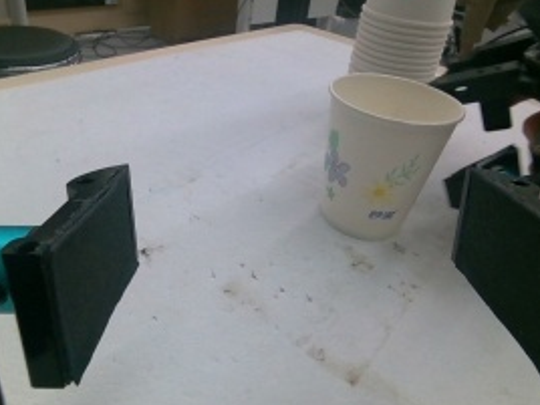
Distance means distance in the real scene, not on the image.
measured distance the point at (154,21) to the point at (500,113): 106.3 in
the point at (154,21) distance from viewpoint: 103.2 in
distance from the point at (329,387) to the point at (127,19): 115.2 in
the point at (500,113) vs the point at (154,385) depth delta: 4.8 in
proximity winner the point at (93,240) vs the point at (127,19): The point at (93,240)
